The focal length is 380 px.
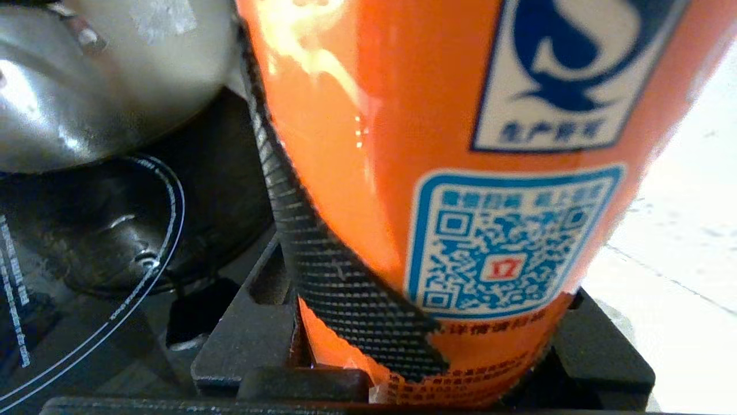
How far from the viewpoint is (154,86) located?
0.240m

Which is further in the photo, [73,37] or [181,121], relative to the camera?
[181,121]

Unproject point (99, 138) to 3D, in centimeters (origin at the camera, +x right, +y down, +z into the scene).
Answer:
(-17.4, -4.8, 23.6)

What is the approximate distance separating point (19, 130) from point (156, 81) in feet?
0.256

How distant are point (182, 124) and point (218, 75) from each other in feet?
0.150

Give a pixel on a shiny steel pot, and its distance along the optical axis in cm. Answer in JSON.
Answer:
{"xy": [86, 80], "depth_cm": 21.1}

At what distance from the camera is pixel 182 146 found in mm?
262

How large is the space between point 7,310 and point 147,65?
0.151m

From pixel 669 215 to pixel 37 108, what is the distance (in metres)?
0.327

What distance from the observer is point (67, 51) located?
0.196 metres

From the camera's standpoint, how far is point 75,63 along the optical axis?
7.94 inches

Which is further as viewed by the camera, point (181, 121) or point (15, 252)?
point (181, 121)

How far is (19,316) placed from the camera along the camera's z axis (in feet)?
0.557

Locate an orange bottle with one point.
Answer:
[437,173]

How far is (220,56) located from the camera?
0.270 metres

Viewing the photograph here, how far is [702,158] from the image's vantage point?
16.0 centimetres

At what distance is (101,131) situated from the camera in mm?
234

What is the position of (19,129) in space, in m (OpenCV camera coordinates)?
(-0.201, -0.047, 0.212)
